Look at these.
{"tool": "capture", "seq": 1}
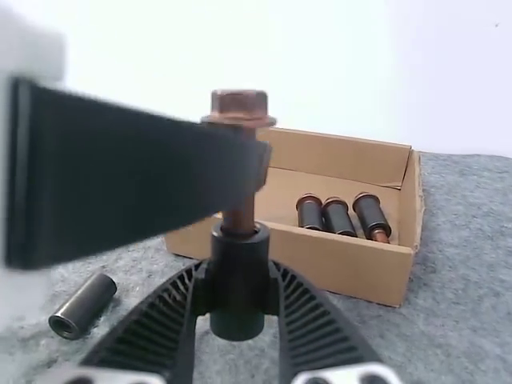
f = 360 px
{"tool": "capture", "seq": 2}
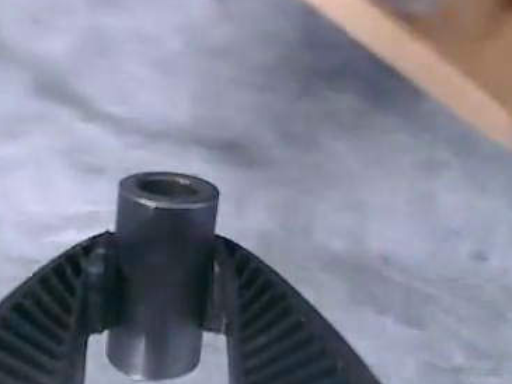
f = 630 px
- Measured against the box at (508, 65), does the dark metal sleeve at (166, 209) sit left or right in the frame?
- Left
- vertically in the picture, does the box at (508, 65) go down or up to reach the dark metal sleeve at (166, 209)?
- Down
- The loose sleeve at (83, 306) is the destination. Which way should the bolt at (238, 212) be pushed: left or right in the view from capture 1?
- Left
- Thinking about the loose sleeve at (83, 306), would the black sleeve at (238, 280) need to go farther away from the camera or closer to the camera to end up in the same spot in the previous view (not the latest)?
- Farther
